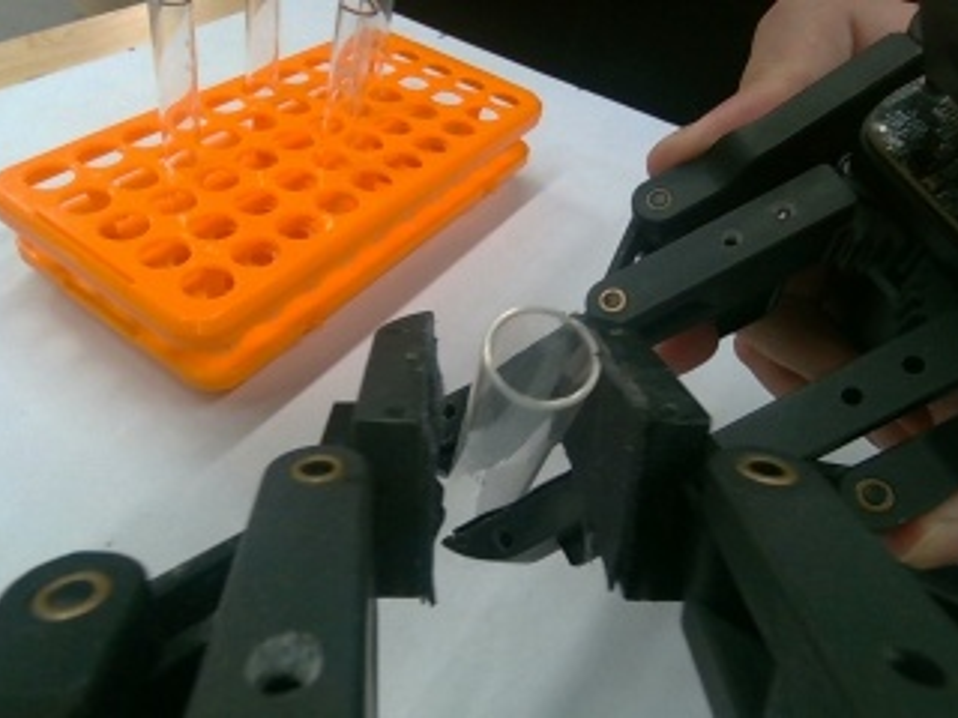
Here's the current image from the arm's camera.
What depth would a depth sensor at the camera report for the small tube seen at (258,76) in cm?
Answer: 31.8 cm
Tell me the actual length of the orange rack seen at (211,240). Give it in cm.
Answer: 24.1 cm
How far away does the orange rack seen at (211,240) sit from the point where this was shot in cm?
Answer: 25.2 cm
